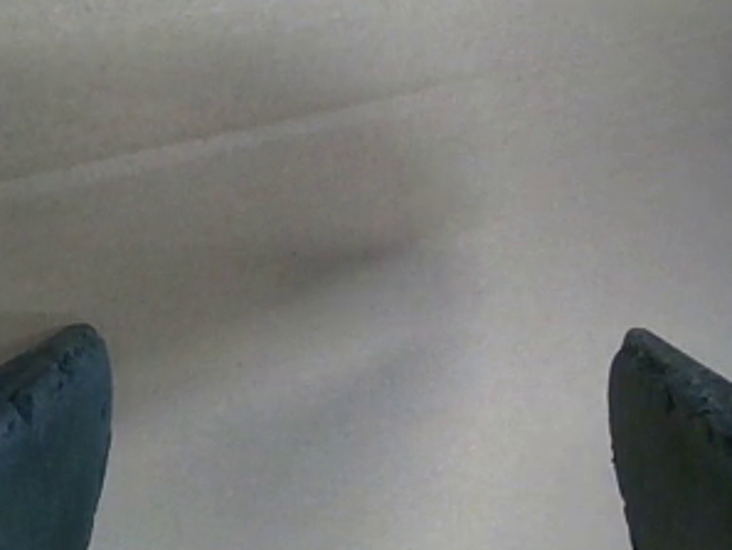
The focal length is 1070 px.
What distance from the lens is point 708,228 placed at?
0.203 m

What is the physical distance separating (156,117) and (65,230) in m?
0.019

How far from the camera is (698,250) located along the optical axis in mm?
204

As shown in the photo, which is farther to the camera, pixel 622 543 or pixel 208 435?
pixel 622 543

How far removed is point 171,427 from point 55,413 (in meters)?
0.037

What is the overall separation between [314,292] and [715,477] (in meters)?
0.077

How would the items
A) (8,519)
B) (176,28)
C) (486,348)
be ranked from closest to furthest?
(8,519) → (176,28) → (486,348)

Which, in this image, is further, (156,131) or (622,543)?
(622,543)

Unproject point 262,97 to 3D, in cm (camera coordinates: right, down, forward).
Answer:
(-1.5, -2.5, 14.9)

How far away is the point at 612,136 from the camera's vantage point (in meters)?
0.183

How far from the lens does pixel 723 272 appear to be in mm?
209

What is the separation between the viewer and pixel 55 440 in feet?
0.413

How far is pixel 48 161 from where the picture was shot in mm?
138

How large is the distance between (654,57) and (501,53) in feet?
0.105

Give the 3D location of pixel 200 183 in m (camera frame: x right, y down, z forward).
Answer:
(-0.023, -0.013, 0.149)

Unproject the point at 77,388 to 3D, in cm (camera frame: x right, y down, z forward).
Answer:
(-3.6, 1.4, 13.3)

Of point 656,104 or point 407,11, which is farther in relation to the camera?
point 656,104

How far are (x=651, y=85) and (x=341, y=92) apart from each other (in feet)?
0.199

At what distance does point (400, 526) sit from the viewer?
0.192 meters

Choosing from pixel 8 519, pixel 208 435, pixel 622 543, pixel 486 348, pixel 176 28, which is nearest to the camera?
pixel 8 519

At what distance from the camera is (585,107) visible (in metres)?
0.178

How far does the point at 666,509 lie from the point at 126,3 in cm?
9.0

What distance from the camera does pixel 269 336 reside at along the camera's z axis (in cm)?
16.4
